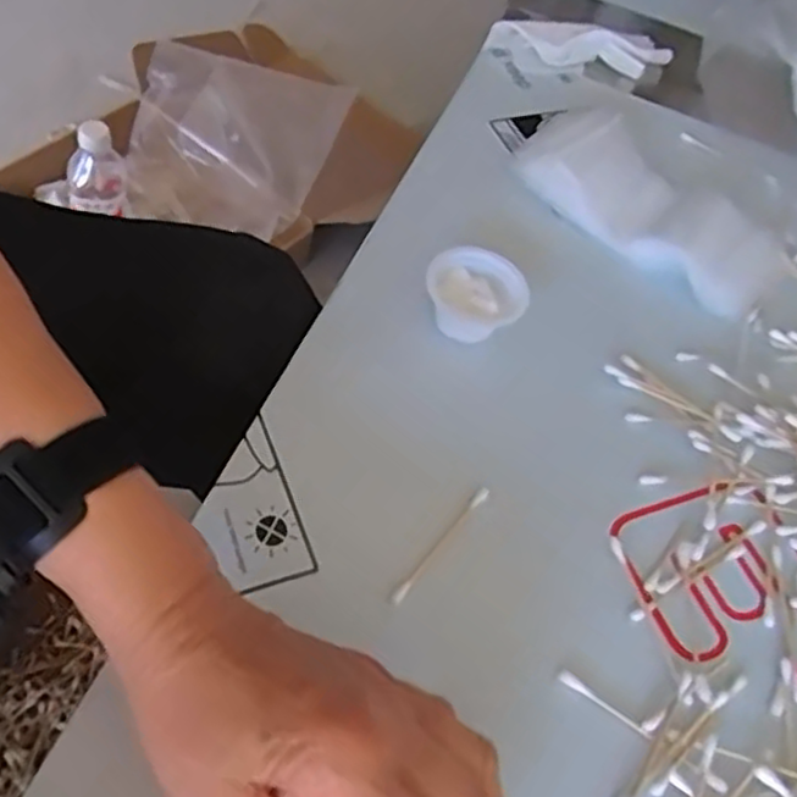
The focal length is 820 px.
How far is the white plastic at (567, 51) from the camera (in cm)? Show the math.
Edges: (488, 35), (670, 60)
Real span ≈ 14.1 cm
Span in pixels = √((670 − 488)² + (60 − 35)²) = 184 px
Distance = focal length × real span / span in pixels = 820 × 14.1 / 184 = 62.8 cm
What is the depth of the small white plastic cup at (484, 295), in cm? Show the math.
Edges: (428, 293), (530, 293)
Real span ≈ 5.7 cm
Span in pixels = 530 − 428 = 102 px
Distance = focal length × real span / span in pixels = 820 × 5.7 / 102 = 45.8 cm
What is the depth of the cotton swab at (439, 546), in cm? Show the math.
Edges: (487, 488), (391, 604)
Real span ≈ 6.8 cm
Span in pixels = √((487 − 391)² + (604 − 488)²) = 151 px
Distance = focal length × real span / span in pixels = 820 × 6.8 / 151 = 36.9 cm
